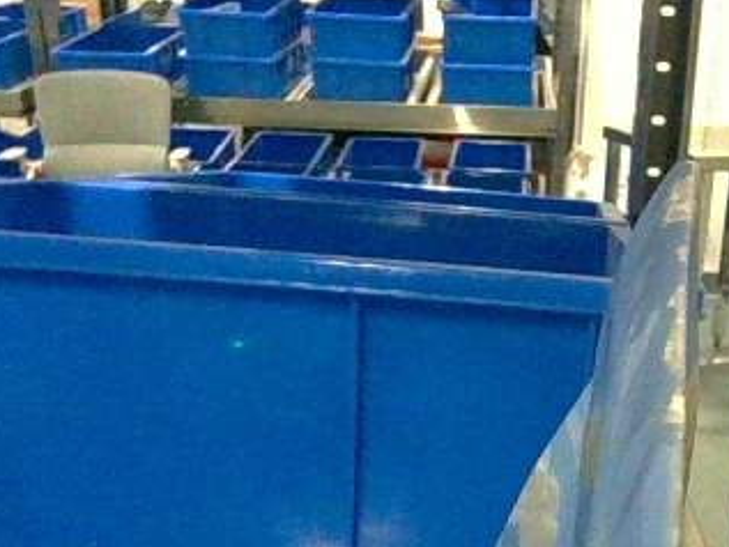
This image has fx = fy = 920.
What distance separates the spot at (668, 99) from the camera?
roughly 81.5 centimeters
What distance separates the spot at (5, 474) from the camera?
roughly 43.6 centimeters
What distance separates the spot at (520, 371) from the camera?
roughly 38.3 centimeters
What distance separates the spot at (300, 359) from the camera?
roughly 39.8 centimeters
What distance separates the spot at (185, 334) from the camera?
roughly 40.6 centimeters
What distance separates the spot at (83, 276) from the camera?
roughly 40.9 centimeters
